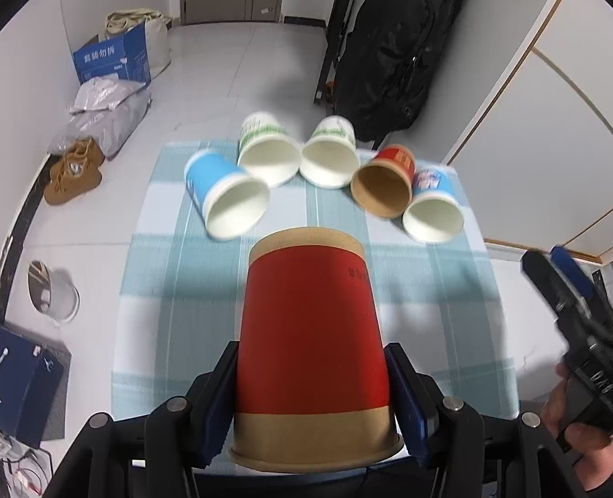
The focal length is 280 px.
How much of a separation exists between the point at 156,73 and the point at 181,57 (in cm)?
26.9

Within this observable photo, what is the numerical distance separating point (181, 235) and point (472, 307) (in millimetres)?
338

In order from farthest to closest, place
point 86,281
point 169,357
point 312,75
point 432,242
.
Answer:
point 312,75
point 86,281
point 432,242
point 169,357

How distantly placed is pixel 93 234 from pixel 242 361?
882 mm

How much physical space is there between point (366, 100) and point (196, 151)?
1.238 feet

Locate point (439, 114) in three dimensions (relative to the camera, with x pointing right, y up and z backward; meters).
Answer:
(0.264, 0.281, -0.483)

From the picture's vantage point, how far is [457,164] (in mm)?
486

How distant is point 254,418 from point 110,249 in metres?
0.82

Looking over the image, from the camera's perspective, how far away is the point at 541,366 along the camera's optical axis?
0.69m

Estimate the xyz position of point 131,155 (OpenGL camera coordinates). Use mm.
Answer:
(-646, 366, -861)

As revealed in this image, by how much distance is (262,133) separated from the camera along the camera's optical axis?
0.28 metres

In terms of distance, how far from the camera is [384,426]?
71mm

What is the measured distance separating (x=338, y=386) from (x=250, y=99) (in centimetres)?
128.2

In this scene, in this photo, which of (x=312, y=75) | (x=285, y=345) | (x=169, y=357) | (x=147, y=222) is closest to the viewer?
(x=285, y=345)

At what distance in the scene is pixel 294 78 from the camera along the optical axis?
4.137 feet

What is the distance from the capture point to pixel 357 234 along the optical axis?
31.2 cm

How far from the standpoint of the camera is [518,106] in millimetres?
337

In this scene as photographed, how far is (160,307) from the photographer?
235 mm

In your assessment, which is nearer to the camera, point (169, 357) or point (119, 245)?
point (169, 357)

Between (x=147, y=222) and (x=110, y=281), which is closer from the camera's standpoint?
(x=147, y=222)

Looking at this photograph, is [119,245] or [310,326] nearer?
[310,326]

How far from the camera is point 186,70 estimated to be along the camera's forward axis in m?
1.21

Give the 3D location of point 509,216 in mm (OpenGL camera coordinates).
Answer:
(560, 106, -633)
